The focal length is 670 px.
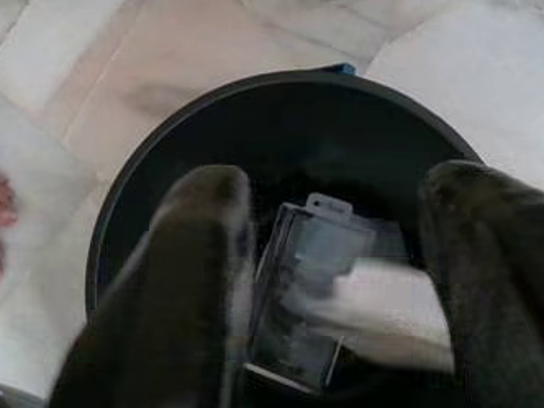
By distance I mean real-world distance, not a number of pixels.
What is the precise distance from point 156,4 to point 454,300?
813 mm

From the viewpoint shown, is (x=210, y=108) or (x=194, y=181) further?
(x=210, y=108)

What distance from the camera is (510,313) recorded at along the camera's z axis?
7.1cm

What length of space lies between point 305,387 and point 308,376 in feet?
0.038

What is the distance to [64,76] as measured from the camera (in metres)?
0.840

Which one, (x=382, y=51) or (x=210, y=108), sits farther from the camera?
(x=382, y=51)

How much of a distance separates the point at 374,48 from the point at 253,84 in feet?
1.164

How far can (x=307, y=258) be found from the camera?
722 mm

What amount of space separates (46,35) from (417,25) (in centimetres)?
47.0

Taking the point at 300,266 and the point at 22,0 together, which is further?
the point at 22,0

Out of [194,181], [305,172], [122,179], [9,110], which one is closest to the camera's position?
[194,181]

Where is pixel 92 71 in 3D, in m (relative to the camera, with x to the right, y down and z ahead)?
(-0.227, -0.168, 0.834)

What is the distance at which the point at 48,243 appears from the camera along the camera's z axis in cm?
80.1

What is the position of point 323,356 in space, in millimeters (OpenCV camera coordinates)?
(53, 155, 712)

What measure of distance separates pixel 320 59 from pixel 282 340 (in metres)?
0.328

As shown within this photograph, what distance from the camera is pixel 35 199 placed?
81.7cm

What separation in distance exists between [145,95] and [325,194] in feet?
0.867

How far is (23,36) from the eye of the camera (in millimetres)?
859

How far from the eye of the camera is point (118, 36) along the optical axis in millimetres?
836

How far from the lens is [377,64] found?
78.1 centimetres

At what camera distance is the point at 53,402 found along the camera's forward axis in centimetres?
6.2

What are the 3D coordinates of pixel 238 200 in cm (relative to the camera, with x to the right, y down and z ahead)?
(-0.4, -0.1, 8.5)

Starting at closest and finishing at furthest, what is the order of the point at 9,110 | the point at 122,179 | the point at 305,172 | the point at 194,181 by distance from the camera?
1. the point at 194,181
2. the point at 122,179
3. the point at 305,172
4. the point at 9,110
